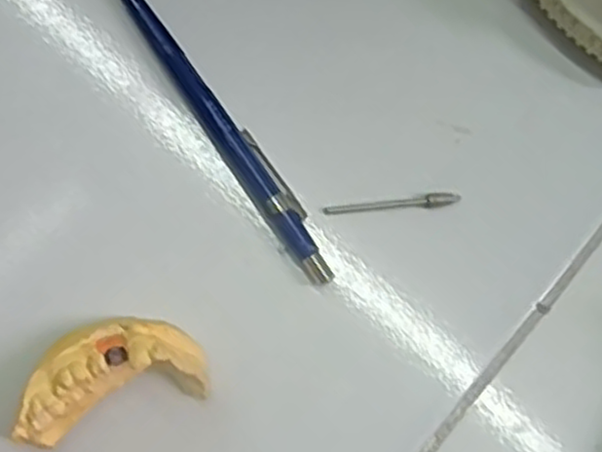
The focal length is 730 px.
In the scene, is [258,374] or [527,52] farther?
[527,52]

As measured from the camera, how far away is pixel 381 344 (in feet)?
0.792

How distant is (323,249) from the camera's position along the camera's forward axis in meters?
0.244

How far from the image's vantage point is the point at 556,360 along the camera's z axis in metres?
0.245

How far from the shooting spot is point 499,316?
0.811 feet

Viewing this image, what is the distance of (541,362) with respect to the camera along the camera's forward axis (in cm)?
24.5

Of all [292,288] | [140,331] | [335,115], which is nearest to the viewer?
[140,331]

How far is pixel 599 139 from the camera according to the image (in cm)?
26.1

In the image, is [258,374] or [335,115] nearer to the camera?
[258,374]

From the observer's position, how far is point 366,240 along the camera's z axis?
24.8cm

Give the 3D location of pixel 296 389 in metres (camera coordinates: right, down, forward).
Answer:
(-0.002, 0.053, 0.238)

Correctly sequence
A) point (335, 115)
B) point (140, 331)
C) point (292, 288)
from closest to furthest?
point (140, 331)
point (292, 288)
point (335, 115)

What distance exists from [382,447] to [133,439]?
7.9 centimetres

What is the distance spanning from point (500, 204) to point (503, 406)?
0.220ft

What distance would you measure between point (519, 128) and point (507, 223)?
0.111 ft

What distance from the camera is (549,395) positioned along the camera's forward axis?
0.795 ft

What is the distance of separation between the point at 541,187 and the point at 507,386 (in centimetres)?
6.8

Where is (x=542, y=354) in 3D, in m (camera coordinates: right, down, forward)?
(0.079, 0.042, 0.245)

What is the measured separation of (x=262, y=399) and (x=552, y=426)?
0.093 m

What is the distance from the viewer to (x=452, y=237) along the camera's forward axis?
25.1 centimetres

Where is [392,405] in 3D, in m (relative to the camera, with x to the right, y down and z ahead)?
(0.029, 0.058, 0.238)

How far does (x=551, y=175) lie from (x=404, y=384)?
8.8 cm

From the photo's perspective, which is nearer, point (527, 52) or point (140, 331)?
point (140, 331)
